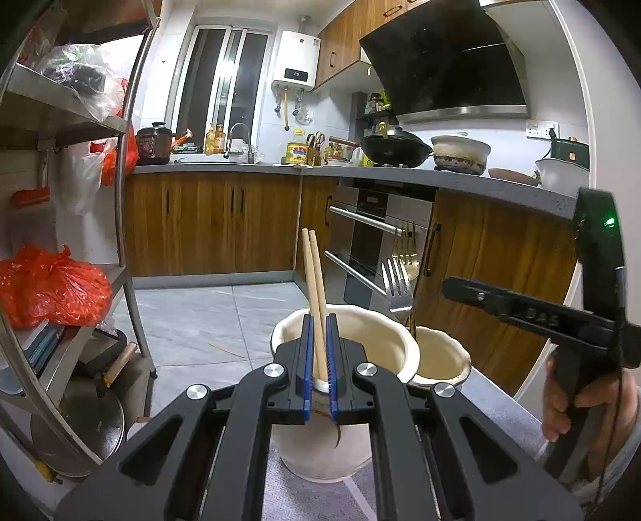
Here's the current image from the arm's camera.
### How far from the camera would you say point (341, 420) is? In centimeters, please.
Around 6.7 cm.

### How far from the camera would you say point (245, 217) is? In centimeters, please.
Around 148.0 cm.

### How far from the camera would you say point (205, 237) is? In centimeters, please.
Around 141.5 cm.

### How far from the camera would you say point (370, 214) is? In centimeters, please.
Around 89.6 cm.

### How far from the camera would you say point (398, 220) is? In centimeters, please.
Around 75.7 cm.

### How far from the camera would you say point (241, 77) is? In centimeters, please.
Around 168.2 cm.

